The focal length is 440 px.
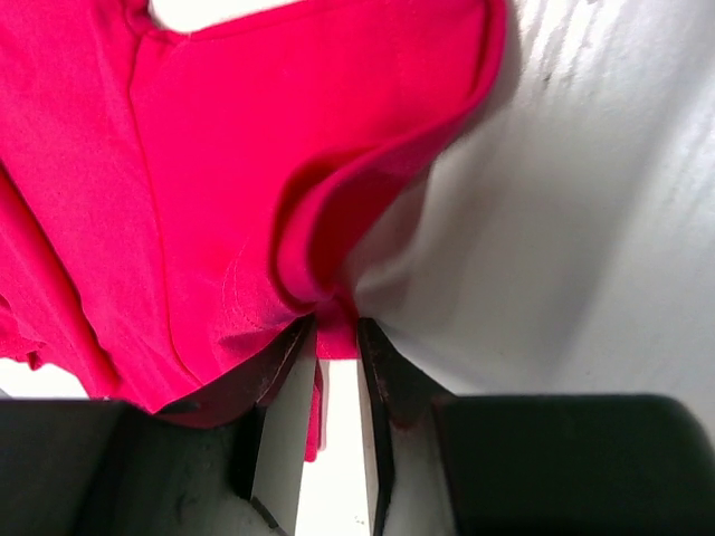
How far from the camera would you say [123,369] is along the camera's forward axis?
11.36 inches

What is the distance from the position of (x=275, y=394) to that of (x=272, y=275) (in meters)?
0.046

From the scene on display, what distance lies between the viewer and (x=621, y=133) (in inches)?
3.36

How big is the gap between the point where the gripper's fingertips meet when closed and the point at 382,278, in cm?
2.5

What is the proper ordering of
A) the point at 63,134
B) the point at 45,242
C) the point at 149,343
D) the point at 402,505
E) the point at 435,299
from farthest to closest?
the point at 45,242 > the point at 149,343 > the point at 63,134 > the point at 435,299 > the point at 402,505

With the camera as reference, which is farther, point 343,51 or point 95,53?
point 95,53

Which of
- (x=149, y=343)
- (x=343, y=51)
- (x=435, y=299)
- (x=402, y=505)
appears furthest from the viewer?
(x=149, y=343)

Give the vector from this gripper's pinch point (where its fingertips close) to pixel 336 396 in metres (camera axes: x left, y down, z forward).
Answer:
(0.001, 0.032, 0.026)

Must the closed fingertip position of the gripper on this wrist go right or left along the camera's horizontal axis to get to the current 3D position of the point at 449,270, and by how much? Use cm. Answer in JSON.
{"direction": "right", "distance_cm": 3.3}

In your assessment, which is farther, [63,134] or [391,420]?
[63,134]

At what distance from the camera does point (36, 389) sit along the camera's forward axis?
0.459 meters

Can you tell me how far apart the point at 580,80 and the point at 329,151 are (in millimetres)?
60

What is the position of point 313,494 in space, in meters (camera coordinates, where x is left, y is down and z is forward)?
(0.020, 0.114, 0.227)

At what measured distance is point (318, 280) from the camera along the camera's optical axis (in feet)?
0.380

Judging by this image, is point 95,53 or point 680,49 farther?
point 95,53

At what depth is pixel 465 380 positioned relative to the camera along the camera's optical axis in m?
0.136

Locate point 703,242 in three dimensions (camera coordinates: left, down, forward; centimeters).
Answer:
(-7.0, -0.6, 8.6)

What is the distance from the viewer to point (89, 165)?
0.195 metres

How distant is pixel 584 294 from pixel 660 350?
0.021 metres

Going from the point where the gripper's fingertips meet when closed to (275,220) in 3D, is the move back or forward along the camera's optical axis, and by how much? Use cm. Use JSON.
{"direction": "back", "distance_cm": 3.0}

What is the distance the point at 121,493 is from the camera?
0.108ft

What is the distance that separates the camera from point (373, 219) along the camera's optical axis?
117 mm

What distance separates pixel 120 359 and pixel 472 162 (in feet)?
0.874

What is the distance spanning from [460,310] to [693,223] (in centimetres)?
5.8

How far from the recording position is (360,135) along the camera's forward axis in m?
0.114

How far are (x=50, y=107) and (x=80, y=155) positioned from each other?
2.3 cm

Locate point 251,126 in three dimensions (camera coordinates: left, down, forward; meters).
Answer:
(0.031, -0.045, 0.133)
